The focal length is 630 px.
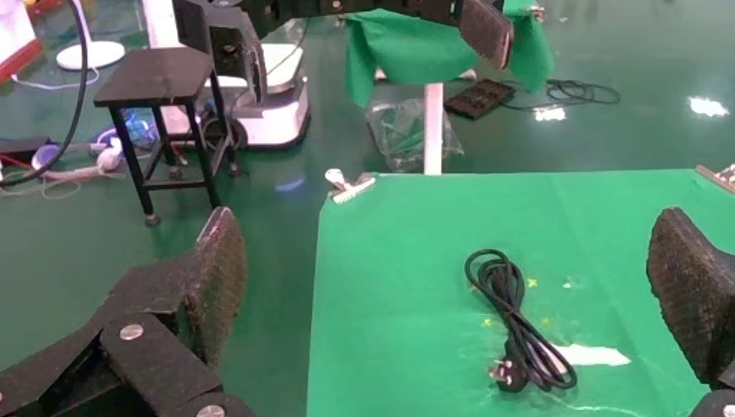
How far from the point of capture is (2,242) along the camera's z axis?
1751 mm

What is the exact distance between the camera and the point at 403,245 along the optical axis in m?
0.764

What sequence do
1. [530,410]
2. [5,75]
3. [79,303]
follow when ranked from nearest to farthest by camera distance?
[530,410]
[79,303]
[5,75]

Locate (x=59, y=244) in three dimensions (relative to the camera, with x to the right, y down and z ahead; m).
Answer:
(-0.829, 0.095, 1.735)

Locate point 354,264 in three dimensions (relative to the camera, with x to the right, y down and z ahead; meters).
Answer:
(-0.014, 0.065, 0.739)

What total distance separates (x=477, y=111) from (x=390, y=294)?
1.552 meters

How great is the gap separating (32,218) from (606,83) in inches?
77.32

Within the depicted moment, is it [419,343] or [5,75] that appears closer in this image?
[419,343]

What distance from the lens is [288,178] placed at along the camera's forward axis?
6.398 ft

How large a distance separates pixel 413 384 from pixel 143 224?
1.377m

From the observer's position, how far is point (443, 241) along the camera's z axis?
768 millimetres

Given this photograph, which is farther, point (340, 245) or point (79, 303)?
point (79, 303)

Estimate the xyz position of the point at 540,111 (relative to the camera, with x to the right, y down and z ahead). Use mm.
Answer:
(604, -339, 2133)

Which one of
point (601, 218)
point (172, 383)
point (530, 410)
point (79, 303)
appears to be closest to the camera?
point (172, 383)

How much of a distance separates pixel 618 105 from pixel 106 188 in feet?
5.613

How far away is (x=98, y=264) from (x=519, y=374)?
1.370m

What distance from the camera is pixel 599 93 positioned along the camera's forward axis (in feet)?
7.244

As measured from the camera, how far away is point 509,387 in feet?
1.898

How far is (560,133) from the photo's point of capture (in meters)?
2.006

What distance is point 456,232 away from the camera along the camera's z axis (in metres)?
0.781

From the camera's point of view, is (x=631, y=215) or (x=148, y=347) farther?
(x=631, y=215)

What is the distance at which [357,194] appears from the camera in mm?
854

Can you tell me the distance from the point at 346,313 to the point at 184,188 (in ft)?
4.499
